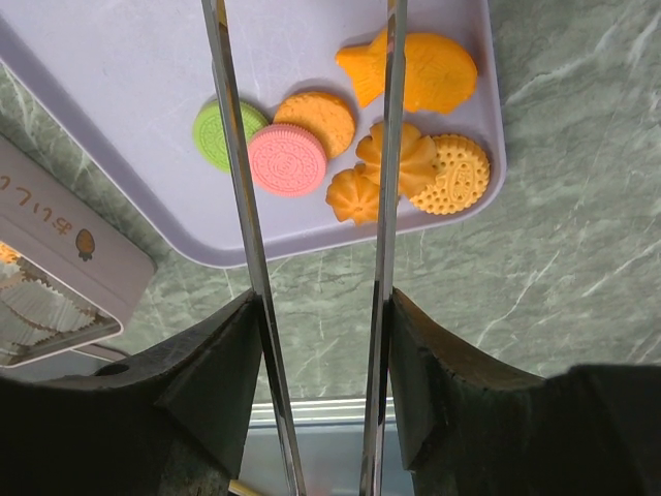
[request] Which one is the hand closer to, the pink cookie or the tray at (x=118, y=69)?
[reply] The pink cookie
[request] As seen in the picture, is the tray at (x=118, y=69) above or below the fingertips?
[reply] Above
